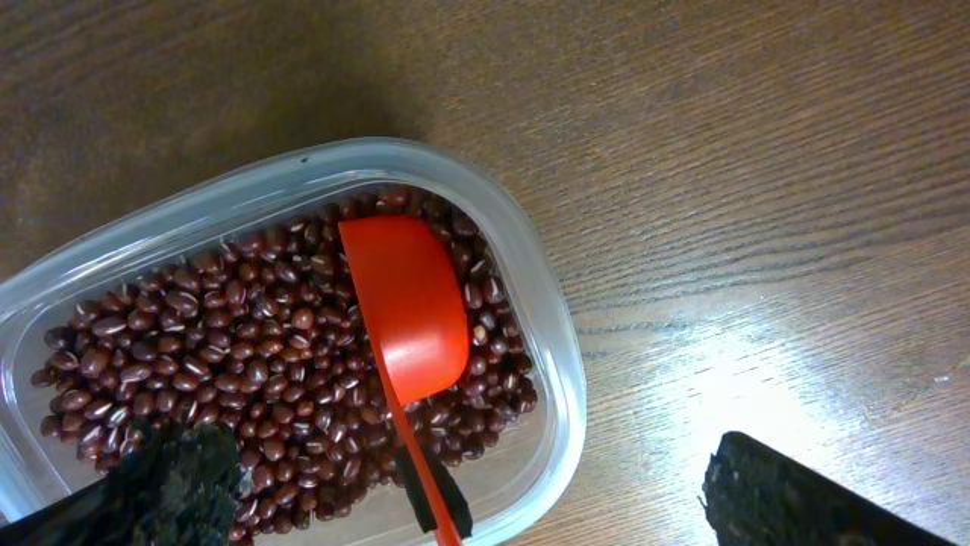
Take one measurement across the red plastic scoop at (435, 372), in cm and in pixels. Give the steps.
Physical span ≈ 2.5 cm
Opposite edges: (383, 387), (464, 365)
Apparent span = sqrt((464 - 383)^2 + (387 - 365)^2) = 84 px
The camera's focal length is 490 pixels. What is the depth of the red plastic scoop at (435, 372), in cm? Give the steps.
Depth = focal length * physical span / apparent span = 490 * 2.5 / 84 = 14.6 cm
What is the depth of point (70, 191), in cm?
18.8
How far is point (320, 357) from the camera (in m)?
0.15
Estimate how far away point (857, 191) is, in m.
0.19
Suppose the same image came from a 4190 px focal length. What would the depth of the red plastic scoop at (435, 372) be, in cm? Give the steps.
Depth = focal length * physical span / apparent span = 4190 * 2.5 / 84 = 124.7 cm
